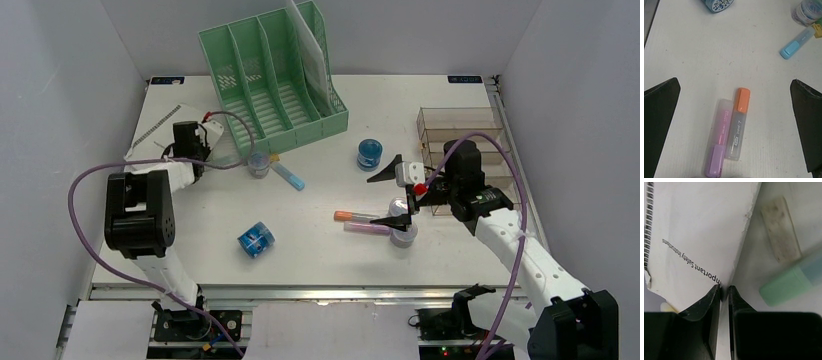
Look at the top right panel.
the purple highlighter at <718, 140> depth value: 29.9 cm
the orange-capped marker at <738, 122> z-depth: 32.0 cm
the purple highlighter at <718, 140> side relative to gripper (left/right): Left
